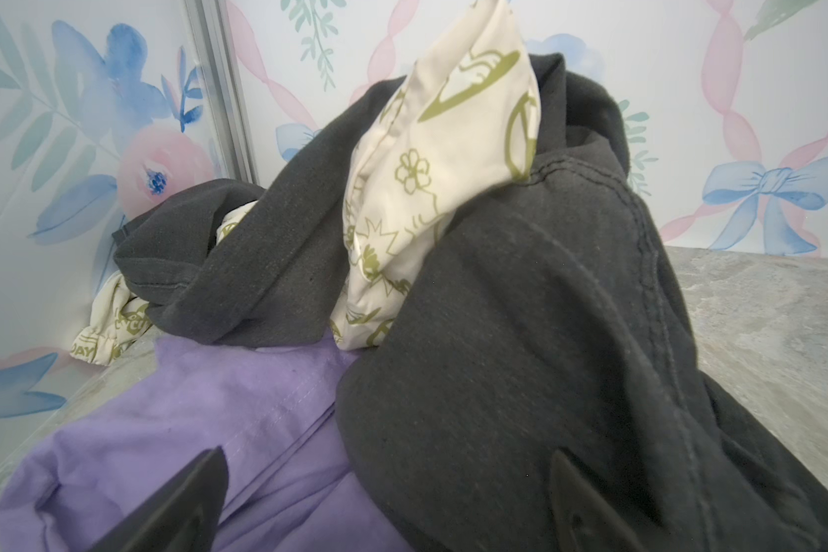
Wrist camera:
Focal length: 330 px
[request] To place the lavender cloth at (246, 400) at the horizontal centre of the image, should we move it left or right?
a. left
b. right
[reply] b.
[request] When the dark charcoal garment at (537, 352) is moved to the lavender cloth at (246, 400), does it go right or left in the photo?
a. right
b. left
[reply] b.
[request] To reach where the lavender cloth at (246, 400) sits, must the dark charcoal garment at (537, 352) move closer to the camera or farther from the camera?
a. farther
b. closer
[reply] a.
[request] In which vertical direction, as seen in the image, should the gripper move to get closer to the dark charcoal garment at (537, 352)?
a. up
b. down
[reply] a.
